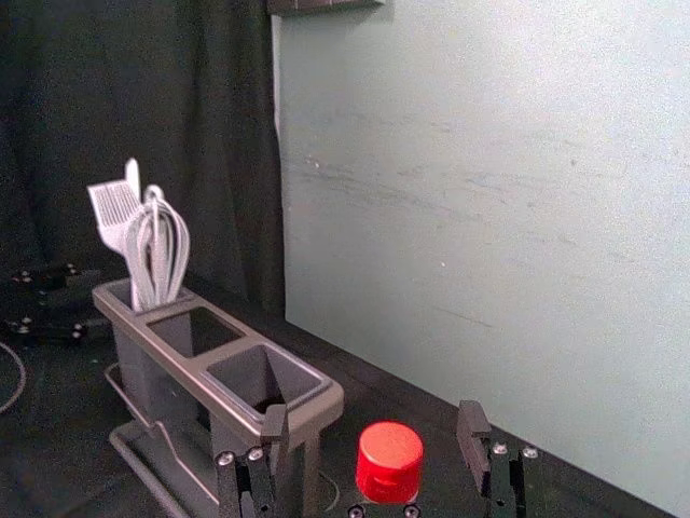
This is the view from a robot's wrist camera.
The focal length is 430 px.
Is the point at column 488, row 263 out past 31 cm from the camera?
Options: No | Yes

Yes

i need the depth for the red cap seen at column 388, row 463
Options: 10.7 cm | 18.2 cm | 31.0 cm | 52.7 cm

18.2 cm

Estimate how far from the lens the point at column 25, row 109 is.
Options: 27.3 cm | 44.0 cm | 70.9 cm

70.9 cm

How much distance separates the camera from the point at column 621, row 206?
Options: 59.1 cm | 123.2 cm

59.1 cm

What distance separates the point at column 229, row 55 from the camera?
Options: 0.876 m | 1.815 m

0.876 m

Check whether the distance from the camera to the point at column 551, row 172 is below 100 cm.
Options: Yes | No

Yes

